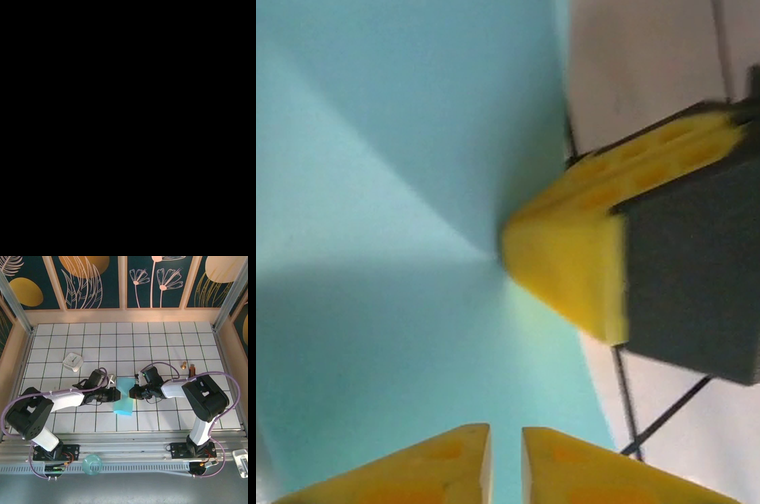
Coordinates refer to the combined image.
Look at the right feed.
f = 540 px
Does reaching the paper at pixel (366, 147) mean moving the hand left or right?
left
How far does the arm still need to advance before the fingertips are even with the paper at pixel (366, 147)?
2.0 in
